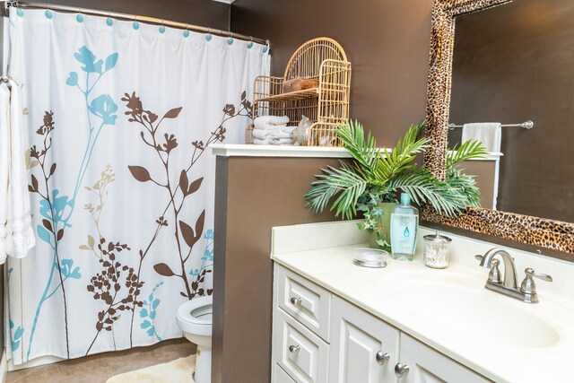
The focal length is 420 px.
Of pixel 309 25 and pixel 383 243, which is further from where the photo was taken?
pixel 309 25

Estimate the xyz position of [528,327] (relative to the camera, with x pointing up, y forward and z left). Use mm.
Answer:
(-363, 1113, -643)

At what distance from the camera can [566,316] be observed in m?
1.09

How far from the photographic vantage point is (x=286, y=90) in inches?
89.0

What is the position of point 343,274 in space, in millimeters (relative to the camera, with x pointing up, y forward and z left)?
(-276, 1383, -188)

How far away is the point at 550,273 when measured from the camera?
1229 millimetres

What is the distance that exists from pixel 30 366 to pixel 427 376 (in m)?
2.25

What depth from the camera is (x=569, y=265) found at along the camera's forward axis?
3.89 feet

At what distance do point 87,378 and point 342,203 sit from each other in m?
1.70

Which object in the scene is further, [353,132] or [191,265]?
[191,265]

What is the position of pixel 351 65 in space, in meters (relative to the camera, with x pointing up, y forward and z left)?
(0.62, 2.05, -0.31)

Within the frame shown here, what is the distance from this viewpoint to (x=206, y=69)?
252 centimetres

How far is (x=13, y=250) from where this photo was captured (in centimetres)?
179

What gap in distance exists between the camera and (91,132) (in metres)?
2.29

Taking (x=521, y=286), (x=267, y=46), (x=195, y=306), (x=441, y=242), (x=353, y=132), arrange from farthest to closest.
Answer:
(x=267, y=46) > (x=195, y=306) > (x=353, y=132) > (x=441, y=242) > (x=521, y=286)

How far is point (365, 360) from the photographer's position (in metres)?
1.15

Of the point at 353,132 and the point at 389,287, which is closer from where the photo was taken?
the point at 389,287

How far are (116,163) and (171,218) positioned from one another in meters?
0.44

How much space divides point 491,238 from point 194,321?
1401mm

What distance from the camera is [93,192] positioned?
7.60 ft

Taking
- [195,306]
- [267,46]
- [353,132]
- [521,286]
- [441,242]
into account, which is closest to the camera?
[521,286]

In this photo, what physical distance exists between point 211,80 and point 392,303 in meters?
1.86

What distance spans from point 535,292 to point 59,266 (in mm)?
2234
